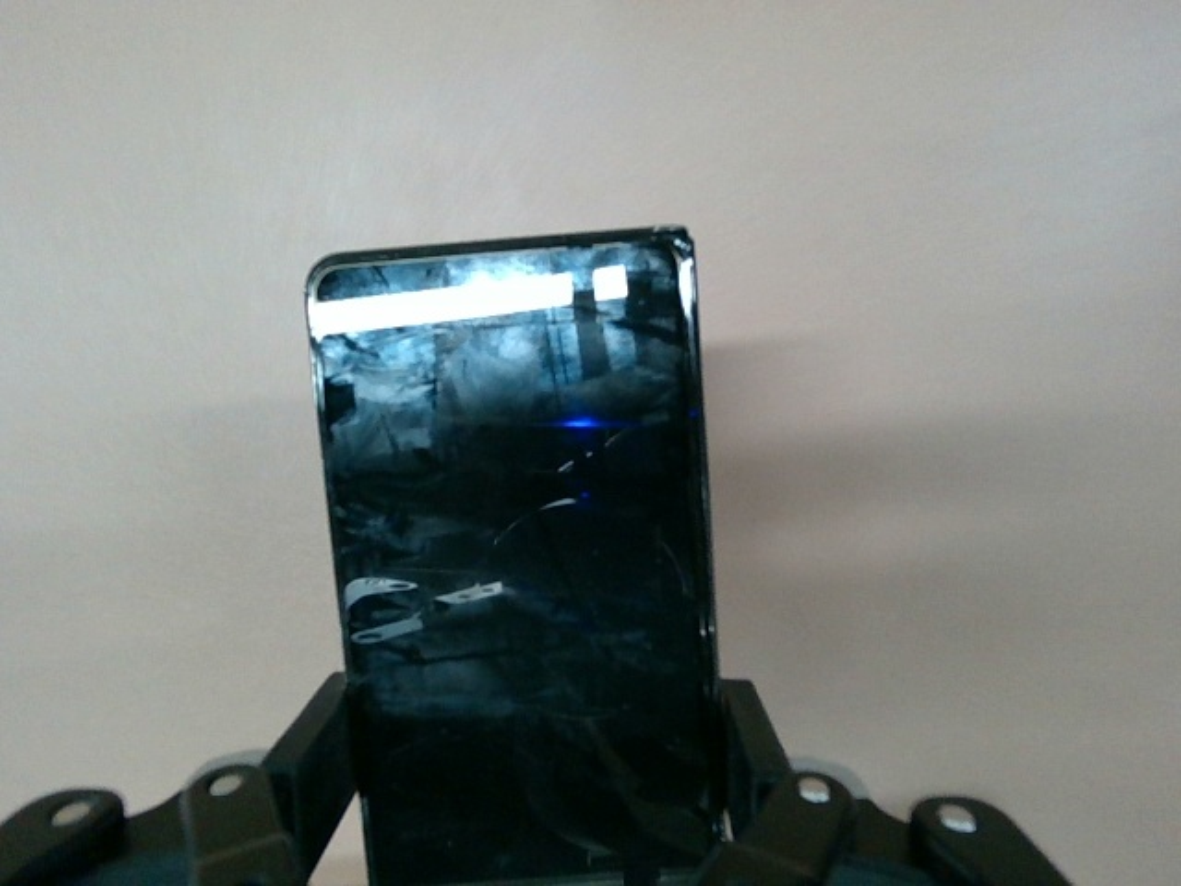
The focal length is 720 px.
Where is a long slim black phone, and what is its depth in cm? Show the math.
Location: (510, 383)
Edge pixels: (337, 576), (709, 552)
Size in the image = sqrt((709 - 337)^2 + (576 - 552)^2) = 373 px
Real size ≈ 7.3 cm
Depth = focal length * real size / size in the image = 720 * 7.3 / 373 = 14.1 cm
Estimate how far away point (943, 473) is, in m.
0.270
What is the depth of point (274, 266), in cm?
26.2
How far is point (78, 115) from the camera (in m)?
0.256
